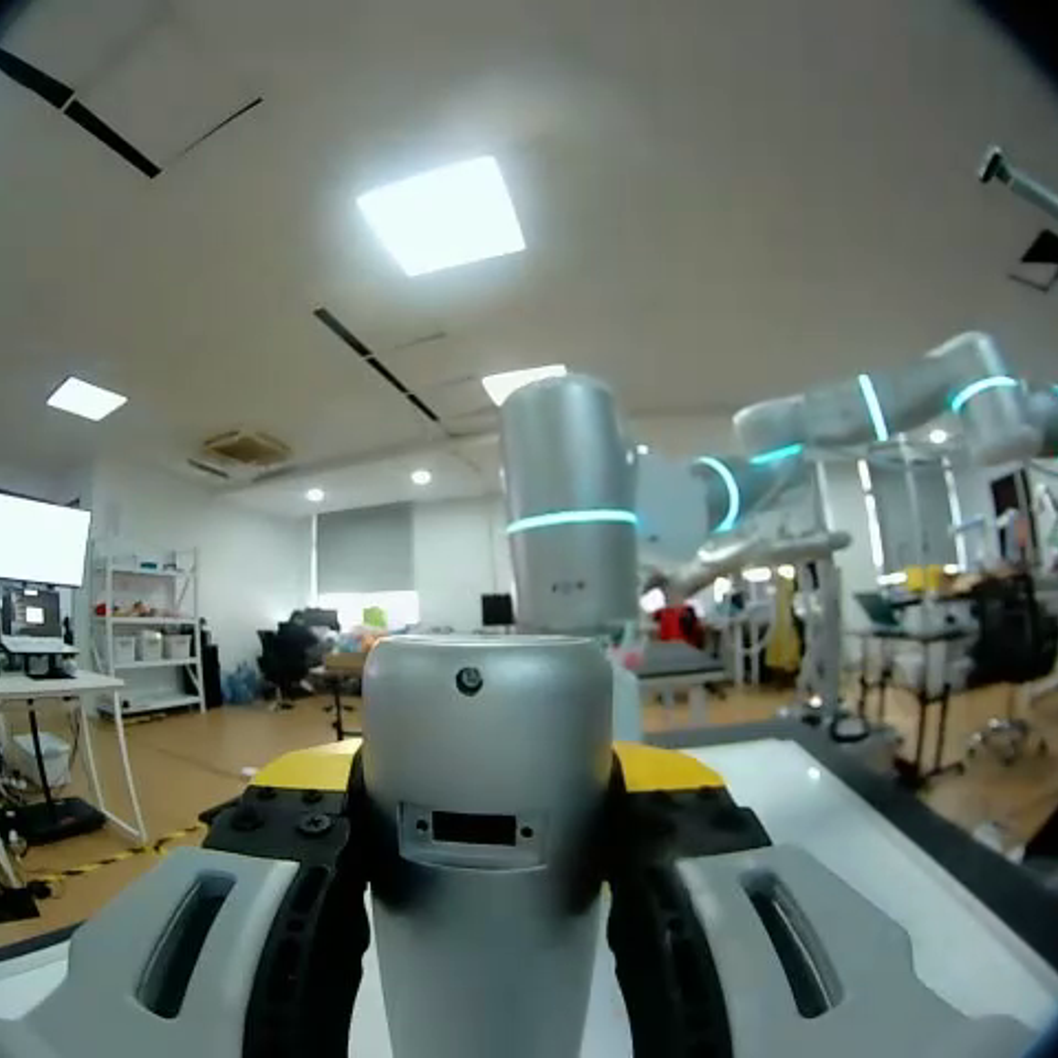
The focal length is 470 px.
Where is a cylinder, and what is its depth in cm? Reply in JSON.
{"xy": [569, 463], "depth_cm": 31.8}
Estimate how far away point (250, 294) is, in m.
1.963
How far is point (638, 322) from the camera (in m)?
2.556
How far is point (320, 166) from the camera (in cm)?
129.0
